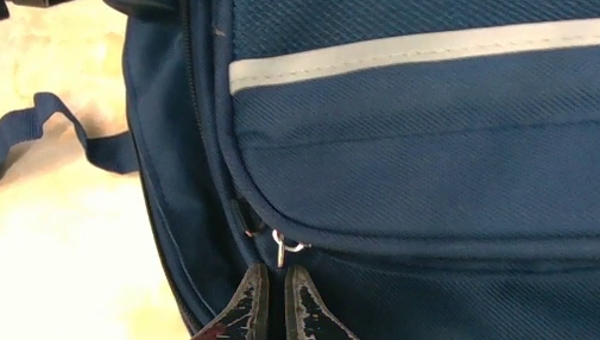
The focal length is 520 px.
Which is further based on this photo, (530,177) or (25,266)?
(25,266)

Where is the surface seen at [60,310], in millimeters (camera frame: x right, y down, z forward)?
(-117, 68, 243)

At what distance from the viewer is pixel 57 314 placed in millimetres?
242

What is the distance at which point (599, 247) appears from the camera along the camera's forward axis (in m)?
0.115

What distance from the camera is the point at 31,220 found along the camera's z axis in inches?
10.36

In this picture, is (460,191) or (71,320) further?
(71,320)

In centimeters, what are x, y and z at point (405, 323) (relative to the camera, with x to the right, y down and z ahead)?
(2.9, 4.2, 13.7)

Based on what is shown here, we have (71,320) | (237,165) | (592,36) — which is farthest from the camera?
(71,320)

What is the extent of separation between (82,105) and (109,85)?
0.019m

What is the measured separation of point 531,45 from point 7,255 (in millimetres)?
256

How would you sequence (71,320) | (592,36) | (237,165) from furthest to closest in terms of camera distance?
1. (71,320)
2. (237,165)
3. (592,36)

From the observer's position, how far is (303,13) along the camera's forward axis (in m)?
0.145

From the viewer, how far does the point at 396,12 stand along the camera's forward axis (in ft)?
0.454

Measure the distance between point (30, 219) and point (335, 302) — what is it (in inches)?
7.64

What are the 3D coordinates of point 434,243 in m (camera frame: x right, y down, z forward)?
(0.033, 0.018, 0.127)

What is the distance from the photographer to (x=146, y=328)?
0.763 ft

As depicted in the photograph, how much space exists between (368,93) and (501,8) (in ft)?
0.125

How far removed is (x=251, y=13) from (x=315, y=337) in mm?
95

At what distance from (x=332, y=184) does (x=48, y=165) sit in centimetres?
19.8

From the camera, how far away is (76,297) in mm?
244

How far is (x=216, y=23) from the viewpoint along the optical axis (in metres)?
0.151

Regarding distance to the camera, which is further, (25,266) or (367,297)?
(25,266)

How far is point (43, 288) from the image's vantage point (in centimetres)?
24.9
